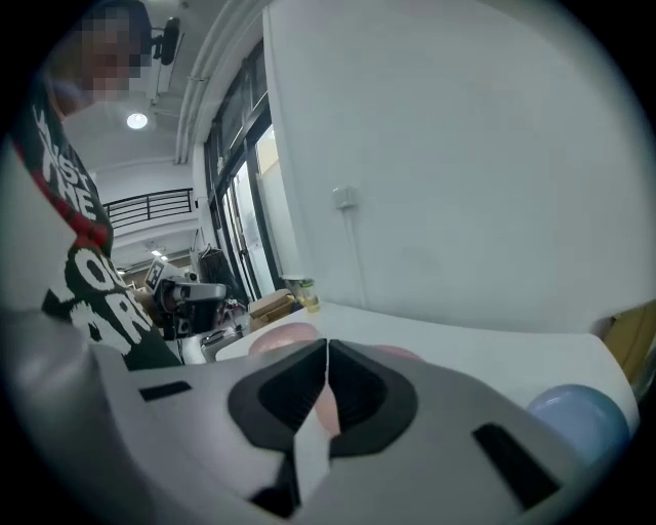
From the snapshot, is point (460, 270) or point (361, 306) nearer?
point (460, 270)

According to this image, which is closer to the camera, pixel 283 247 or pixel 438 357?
pixel 438 357

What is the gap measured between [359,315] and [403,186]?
0.53m

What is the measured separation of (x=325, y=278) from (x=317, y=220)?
1.013 feet

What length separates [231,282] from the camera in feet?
8.85

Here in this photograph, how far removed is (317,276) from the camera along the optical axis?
0.88 metres

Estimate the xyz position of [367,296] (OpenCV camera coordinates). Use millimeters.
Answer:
(171, 152, 696)

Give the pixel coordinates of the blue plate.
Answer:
(578,419)

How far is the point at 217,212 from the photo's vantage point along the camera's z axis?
108.32 inches

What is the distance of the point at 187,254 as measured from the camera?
12.265 feet

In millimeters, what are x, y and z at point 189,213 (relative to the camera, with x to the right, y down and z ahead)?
(-4018, -1431, 3388)

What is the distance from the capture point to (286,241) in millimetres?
1526

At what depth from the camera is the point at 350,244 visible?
68.2cm

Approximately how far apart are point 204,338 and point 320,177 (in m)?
1.45

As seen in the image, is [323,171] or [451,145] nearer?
[451,145]

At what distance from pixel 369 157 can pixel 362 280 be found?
51.2cm

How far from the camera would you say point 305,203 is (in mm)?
778

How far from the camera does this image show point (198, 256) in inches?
99.74
